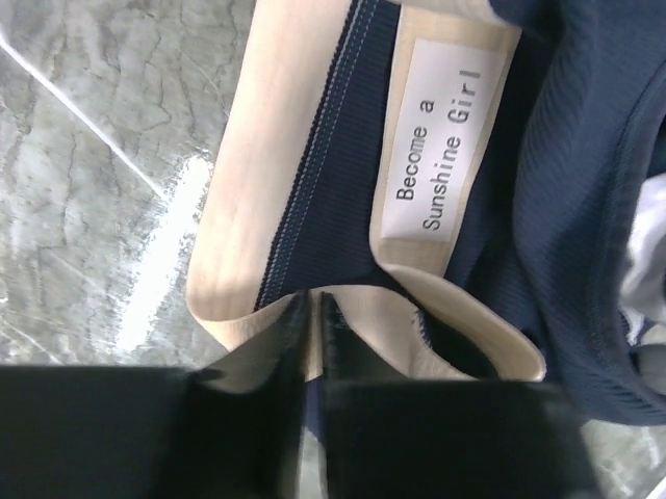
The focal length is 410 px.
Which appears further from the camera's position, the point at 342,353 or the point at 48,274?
the point at 48,274

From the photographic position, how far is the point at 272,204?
0.139 m

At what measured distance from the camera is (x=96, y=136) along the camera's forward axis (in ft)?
0.423

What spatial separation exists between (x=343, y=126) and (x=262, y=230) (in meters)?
0.045

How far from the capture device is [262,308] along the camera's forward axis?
0.146 m

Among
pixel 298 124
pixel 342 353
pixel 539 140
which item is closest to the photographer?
pixel 342 353

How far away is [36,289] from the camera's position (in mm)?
142

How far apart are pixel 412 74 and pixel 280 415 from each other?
11.2 cm

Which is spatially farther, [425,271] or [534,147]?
[425,271]

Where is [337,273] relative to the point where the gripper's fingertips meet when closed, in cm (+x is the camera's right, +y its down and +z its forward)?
(0.8, -1.0, 0.0)

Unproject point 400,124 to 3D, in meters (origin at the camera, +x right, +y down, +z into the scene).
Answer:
(0.023, -0.043, 0.136)

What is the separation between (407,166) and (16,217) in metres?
0.132

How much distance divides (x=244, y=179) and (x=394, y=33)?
0.067m

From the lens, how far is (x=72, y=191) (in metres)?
0.133

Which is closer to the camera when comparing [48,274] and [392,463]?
[392,463]

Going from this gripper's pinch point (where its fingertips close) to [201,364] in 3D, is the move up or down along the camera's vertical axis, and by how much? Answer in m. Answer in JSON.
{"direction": "down", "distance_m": 0.026}

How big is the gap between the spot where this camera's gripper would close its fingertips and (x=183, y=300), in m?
0.049

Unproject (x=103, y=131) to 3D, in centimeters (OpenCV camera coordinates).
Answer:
(-7.3, -3.8, 12.9)

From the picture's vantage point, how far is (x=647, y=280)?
4.59 inches

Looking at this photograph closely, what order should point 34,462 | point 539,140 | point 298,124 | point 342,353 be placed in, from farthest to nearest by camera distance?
1. point 298,124
2. point 539,140
3. point 342,353
4. point 34,462

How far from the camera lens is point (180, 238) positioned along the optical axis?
0.142 m

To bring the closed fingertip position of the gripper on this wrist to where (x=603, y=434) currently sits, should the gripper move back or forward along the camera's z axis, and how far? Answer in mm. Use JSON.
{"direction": "forward", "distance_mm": 50}

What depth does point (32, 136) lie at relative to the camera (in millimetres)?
127

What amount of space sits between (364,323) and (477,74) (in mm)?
95

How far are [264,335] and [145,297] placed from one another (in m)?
0.070

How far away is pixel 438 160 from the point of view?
0.143 metres

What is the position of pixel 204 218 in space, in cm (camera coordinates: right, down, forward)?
(-4.4, -1.1, 14.0)
